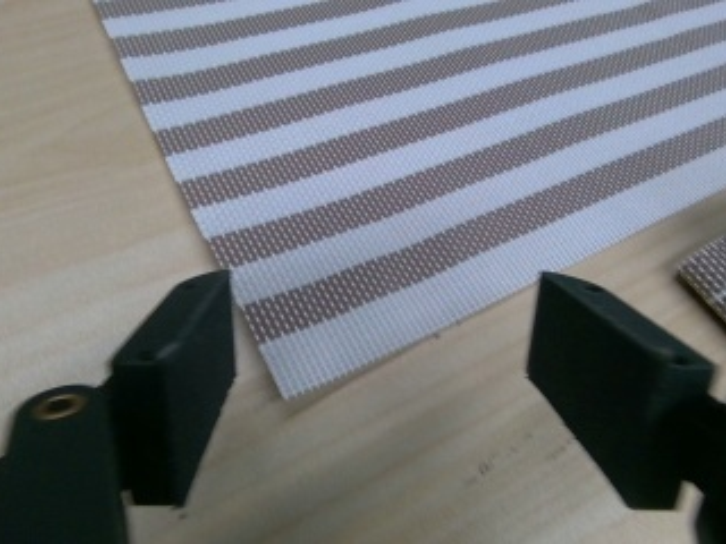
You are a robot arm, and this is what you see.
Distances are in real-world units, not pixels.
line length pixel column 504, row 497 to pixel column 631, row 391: 5 cm.
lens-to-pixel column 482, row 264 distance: 15 cm.
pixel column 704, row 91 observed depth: 20 cm.
